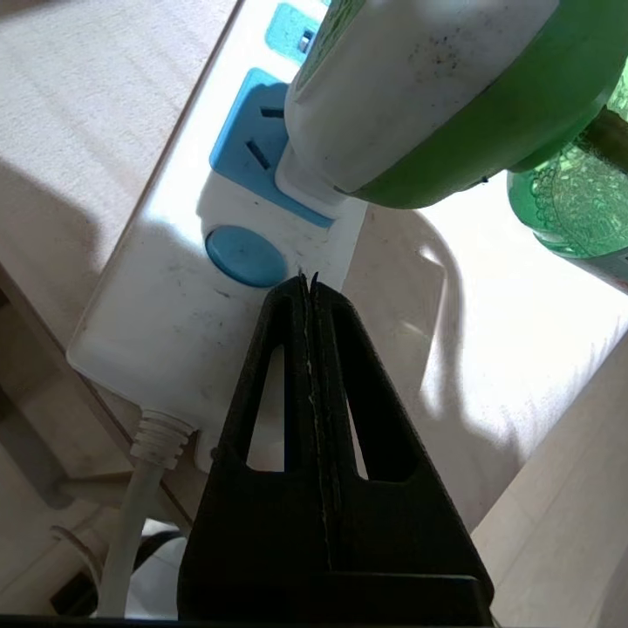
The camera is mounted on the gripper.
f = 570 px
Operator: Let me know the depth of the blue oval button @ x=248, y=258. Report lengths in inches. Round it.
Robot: Approx. 5 in.
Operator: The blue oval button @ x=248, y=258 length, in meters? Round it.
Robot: Approx. 0.02 m.
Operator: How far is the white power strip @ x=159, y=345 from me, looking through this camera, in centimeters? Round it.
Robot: Approx. 13 cm.
